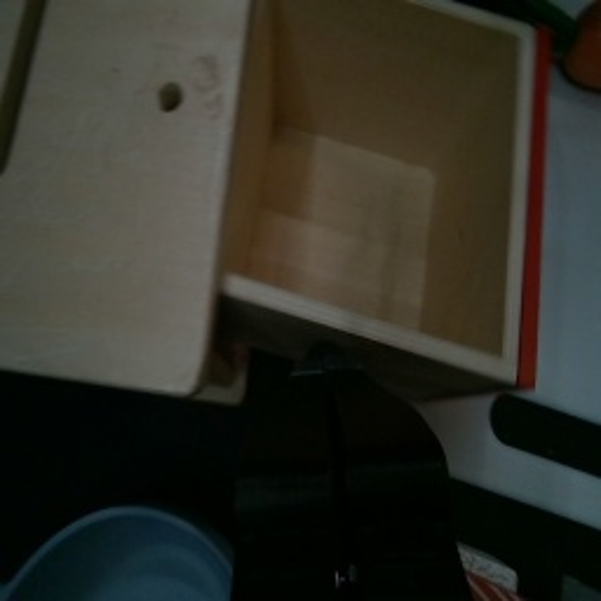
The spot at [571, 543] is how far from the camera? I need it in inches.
8.1
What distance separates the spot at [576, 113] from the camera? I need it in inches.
9.8
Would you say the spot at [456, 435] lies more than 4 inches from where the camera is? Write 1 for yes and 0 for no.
1
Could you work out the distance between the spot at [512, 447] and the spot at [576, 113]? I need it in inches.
6.9
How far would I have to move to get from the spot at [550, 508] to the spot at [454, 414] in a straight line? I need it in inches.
2.6
